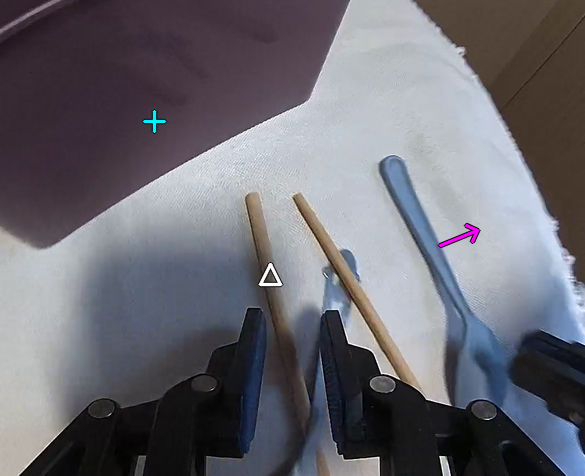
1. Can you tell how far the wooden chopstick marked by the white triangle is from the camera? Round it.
0.15 m.
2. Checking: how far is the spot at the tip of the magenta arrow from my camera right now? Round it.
0.17 m.
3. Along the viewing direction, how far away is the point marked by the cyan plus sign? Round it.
0.11 m.
